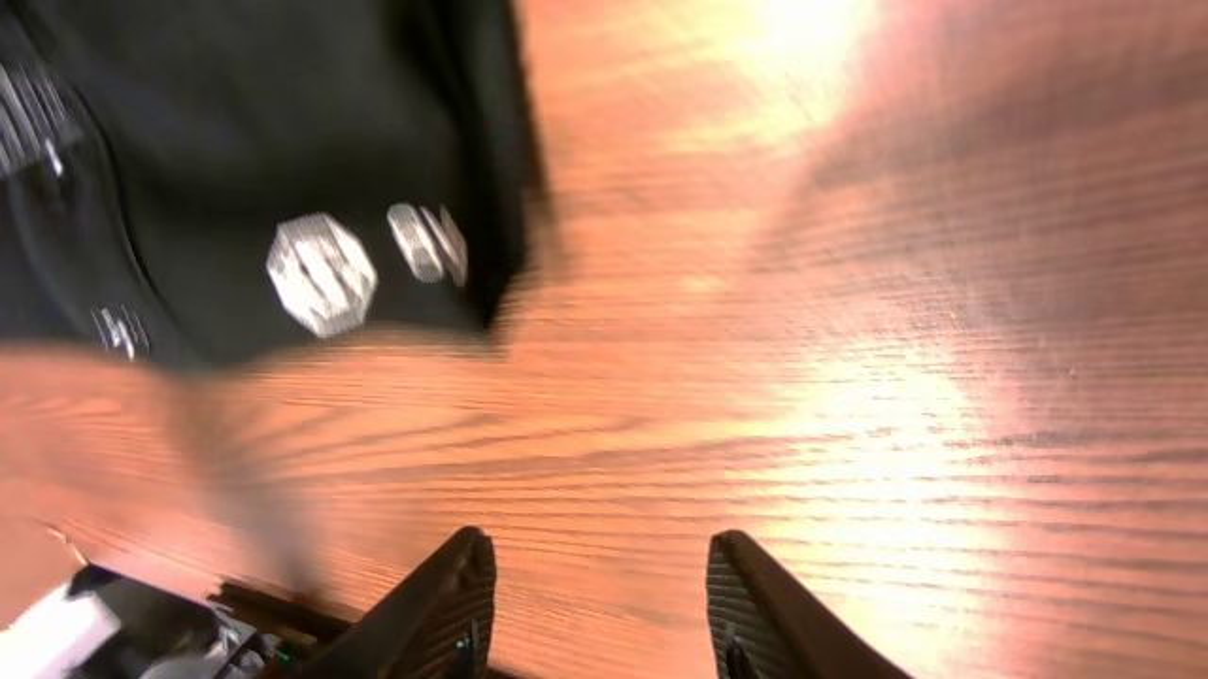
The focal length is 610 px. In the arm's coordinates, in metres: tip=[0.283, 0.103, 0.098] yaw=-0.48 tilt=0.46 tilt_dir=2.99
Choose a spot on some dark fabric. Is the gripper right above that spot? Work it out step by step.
Dark fabric: at (278, 110)
Where the gripper would land: (758, 276)
Error right in the image: about -0.184 m
Error up in the image: about 0.029 m
Image right, in the arm's axes = (cos(yaw), sin(yaw)) = (cos(-0.48), sin(-0.48)) = (0.887, -0.462)
Image up, in the arm's axes = (-sin(yaw), cos(yaw)) = (0.462, 0.887)
Move = error right * image right + error up * image up = -0.184 * (0.887, -0.462) + 0.029 * (0.462, 0.887) = (-0.150, 0.111) m
New position = tip + move = (0.283, 0.103) + (-0.150, 0.111) = (0.133, 0.214) m
Length of the move = sqrt((-0.150)^2 + 0.111^2) = 0.187 m
Lined up (within 0.02 m)? 0.187 >= 0.02, so no
